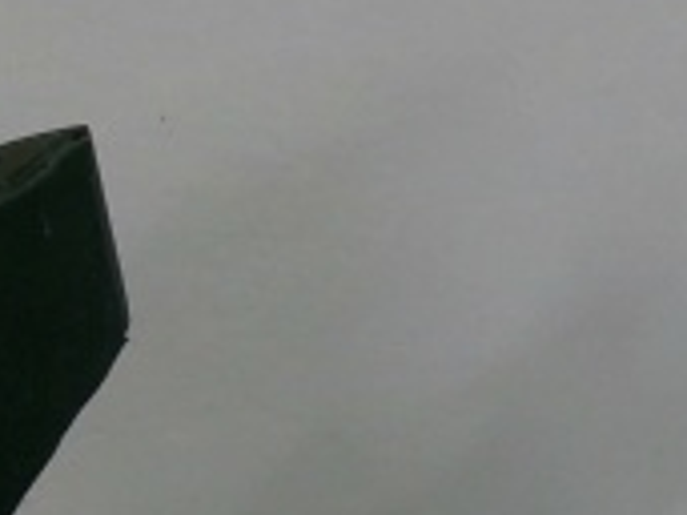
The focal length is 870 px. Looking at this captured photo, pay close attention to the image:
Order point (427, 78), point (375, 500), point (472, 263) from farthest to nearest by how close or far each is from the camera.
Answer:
point (427, 78), point (472, 263), point (375, 500)

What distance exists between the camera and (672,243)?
7.05 inches

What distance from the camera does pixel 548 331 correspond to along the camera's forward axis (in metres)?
0.17

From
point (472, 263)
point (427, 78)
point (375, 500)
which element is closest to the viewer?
point (375, 500)

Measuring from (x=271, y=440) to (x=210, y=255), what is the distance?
43 millimetres

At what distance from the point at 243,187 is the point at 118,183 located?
0.03m

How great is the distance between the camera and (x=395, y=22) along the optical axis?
21.6 cm

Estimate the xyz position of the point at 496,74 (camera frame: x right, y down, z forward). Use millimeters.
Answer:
(37, -44, 206)

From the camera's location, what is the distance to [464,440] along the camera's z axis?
0.529 feet

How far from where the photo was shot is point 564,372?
166 mm

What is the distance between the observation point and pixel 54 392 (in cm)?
8.5

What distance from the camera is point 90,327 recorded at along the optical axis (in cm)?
9.2

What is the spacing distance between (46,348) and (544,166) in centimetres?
13.2

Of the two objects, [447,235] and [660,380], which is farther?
[447,235]

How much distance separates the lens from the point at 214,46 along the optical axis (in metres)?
0.22

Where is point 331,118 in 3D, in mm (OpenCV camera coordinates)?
(-2, -32, 202)

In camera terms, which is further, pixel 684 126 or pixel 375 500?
pixel 684 126

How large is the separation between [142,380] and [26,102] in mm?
77

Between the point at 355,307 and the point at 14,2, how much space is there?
0.12 meters

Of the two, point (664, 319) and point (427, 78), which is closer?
point (664, 319)

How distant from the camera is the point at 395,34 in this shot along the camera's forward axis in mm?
214

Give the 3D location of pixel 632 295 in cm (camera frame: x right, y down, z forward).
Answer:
(6.0, 0.8, 17.4)

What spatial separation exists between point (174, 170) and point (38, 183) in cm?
11.5
